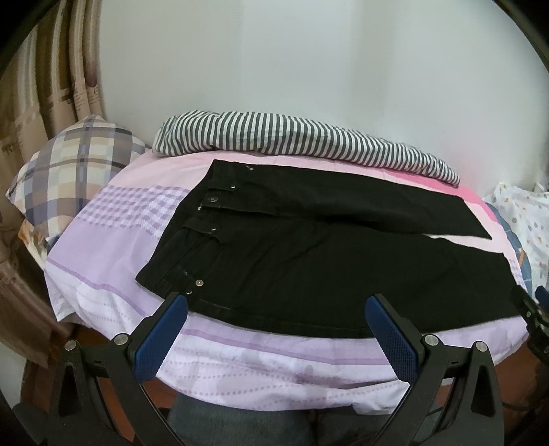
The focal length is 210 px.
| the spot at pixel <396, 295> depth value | 25 cm |
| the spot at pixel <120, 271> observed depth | 25 cm |
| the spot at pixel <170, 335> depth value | 8 cm |
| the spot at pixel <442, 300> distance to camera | 24 cm |
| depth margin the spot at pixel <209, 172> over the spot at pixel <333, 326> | 23 cm |
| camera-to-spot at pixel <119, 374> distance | 4 cm |
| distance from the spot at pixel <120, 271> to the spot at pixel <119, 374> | 28 cm |
